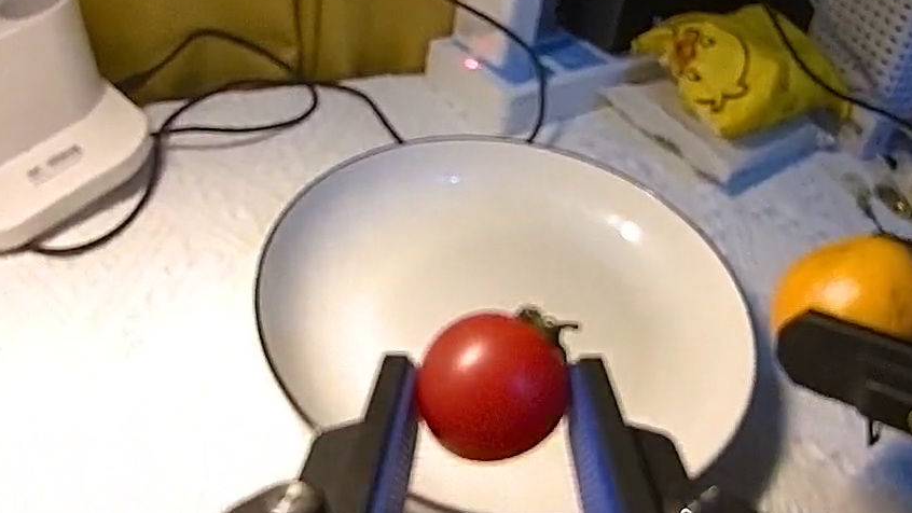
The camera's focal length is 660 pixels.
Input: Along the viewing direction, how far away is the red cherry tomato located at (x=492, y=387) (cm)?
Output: 10.7
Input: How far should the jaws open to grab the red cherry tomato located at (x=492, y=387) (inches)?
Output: 1.1
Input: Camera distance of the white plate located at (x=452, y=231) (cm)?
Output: 27.5
